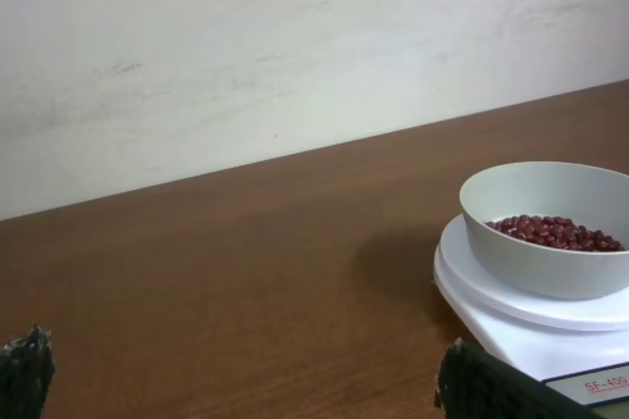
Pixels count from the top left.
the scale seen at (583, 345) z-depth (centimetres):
25.2
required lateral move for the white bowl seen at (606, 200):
right
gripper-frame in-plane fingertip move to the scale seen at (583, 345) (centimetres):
20.2 to the right; 11.1 down
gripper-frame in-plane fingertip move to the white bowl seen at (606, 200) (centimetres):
25.4 to the right; 5.0 down
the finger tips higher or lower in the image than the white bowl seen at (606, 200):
lower
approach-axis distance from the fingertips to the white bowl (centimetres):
20.0
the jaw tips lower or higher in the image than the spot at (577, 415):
higher
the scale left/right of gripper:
right
